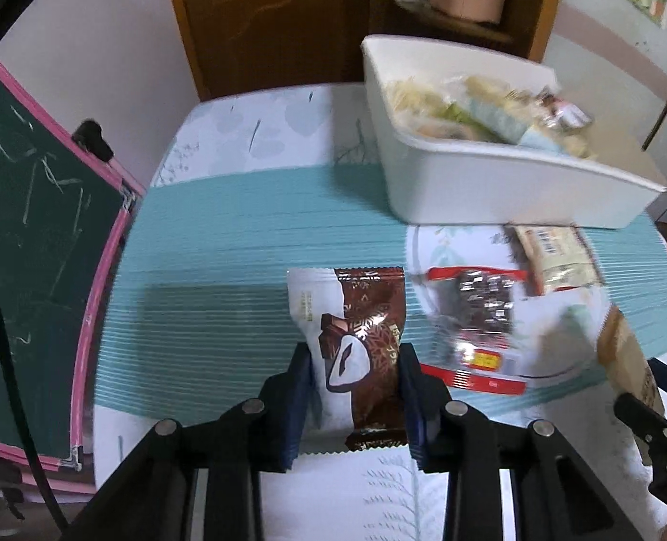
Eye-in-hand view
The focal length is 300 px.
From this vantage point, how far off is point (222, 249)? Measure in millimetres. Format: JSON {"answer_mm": 226}
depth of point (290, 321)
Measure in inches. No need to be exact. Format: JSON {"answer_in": 8}
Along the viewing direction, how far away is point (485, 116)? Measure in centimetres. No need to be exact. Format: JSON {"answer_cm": 22}
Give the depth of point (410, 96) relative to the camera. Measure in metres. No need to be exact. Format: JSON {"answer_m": 0.28}
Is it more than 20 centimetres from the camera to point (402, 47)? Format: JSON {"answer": true}
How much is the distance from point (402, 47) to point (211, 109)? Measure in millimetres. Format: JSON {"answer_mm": 271}
